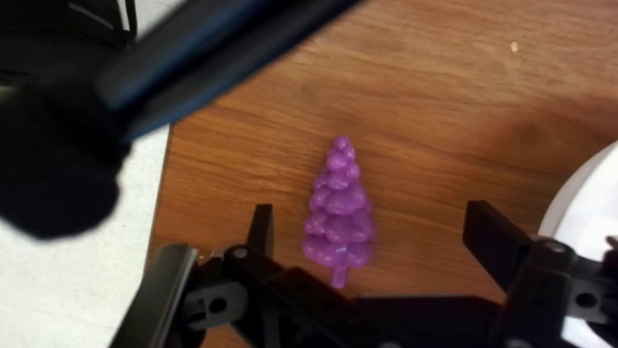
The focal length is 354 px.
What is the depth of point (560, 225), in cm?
14.5
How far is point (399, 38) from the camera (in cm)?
20.4
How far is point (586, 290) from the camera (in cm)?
11.2
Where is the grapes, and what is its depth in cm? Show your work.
Position in the image: (339, 208)
Opposite edges: (309, 208), (371, 216)
Apparent size = sqrt((371 - 309)^2 + (216 - 208)^2) = 63 px
Physical size: about 3.3 cm
Depth = focal length * physical size / apparent size = 354 * 3.3 / 63 = 18.5 cm
